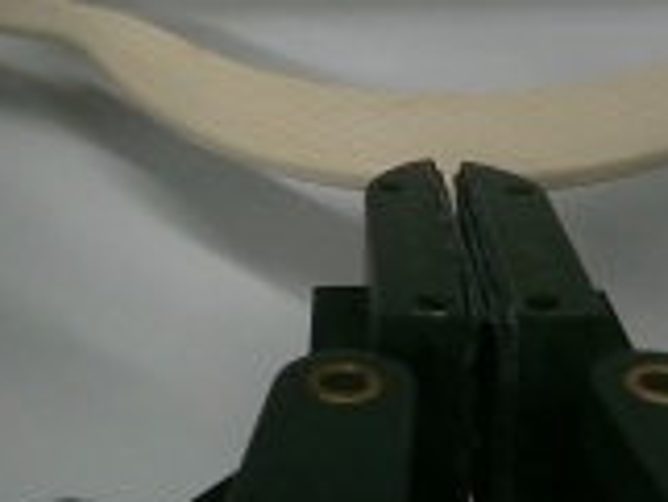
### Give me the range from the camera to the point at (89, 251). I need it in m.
0.167

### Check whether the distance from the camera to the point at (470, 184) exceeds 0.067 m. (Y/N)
Y

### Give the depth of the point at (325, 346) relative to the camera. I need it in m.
0.082

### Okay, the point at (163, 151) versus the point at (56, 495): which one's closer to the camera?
point at (56, 495)

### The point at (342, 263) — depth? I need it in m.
0.157

